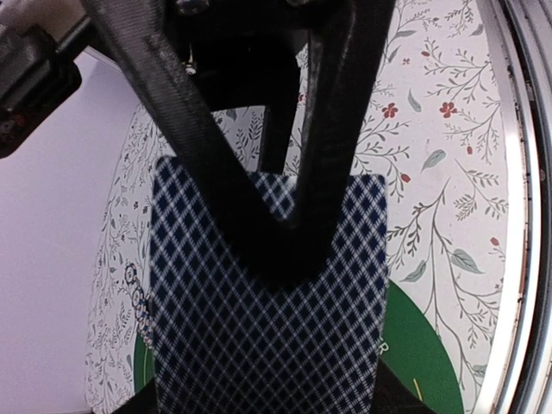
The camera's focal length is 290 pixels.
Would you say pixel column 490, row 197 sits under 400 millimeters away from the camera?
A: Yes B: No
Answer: A
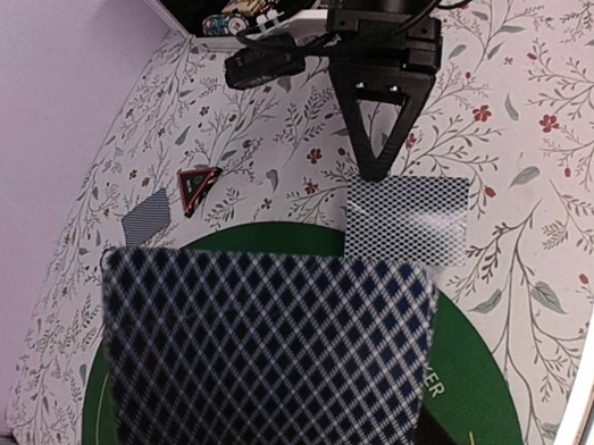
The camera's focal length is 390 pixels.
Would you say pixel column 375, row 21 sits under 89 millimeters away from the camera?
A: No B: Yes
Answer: A
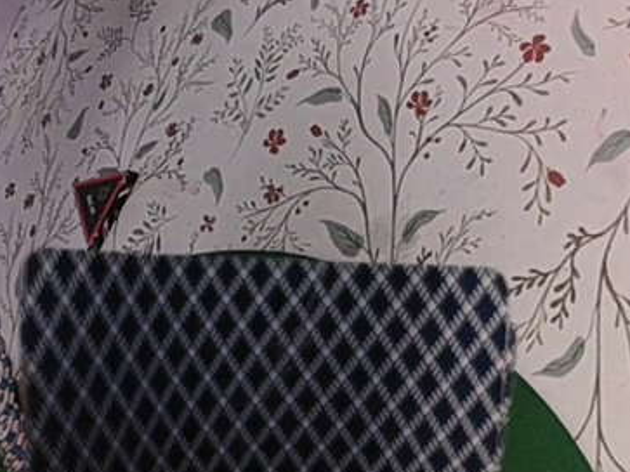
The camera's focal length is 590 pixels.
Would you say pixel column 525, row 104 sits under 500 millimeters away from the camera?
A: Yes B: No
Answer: A
